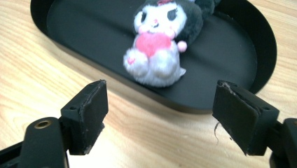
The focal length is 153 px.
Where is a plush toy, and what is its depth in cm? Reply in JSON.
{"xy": [159, 45], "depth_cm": 13.7}
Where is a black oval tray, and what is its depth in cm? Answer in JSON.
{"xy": [231, 45], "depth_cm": 18.8}
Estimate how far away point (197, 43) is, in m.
0.191
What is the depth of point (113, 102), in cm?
17.1
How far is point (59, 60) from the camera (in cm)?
19.3
